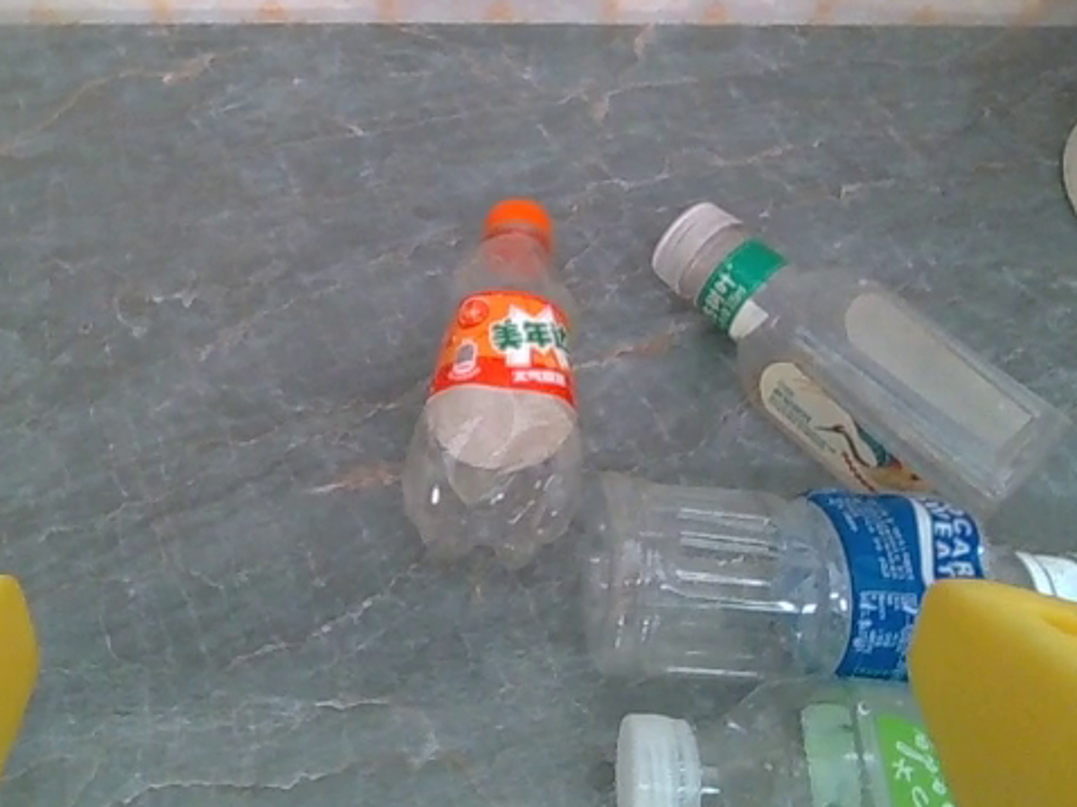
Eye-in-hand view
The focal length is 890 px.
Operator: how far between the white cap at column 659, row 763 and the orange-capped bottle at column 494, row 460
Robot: 10.0 centimeters.
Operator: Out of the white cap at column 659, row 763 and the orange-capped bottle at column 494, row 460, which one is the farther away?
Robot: The orange-capped bottle.
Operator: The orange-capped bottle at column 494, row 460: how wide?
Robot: 5.1 centimeters.
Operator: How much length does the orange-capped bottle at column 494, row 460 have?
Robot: 11.7 centimeters.
